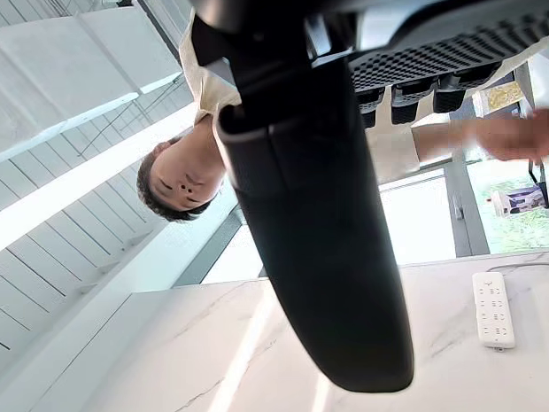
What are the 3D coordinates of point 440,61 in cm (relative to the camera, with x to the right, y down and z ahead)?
(4.0, -3.5, 6.4)

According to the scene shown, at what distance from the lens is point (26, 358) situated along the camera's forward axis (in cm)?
155.5

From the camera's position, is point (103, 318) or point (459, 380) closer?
point (459, 380)

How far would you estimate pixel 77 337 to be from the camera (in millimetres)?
1669

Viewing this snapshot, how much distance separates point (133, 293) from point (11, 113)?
4.273ft

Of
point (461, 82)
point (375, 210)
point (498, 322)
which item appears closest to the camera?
point (375, 210)

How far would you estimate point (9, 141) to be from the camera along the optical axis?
156.3 centimetres

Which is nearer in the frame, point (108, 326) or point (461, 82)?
point (461, 82)

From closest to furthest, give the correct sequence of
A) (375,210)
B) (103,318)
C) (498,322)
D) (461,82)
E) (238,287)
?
(375,210)
(461,82)
(498,322)
(238,287)
(103,318)

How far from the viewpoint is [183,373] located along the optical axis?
3.460 feet

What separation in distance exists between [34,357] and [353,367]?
210.5cm

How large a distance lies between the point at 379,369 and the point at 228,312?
1.247 meters

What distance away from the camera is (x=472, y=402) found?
0.579 m

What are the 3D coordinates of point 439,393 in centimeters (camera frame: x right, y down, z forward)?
(39.5, 45.0, 62.1)

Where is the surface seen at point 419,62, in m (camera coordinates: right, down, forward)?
(0.035, -0.035, 0.064)

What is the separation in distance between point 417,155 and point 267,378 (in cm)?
81.9

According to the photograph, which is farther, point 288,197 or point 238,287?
point 238,287

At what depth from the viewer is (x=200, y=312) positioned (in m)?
1.310

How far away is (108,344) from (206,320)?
75.1cm

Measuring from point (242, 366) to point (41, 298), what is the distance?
5.712 ft

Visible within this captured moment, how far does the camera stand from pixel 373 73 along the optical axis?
6.8 centimetres

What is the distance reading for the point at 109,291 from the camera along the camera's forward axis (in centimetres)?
187.5

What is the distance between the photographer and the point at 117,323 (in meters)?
1.681
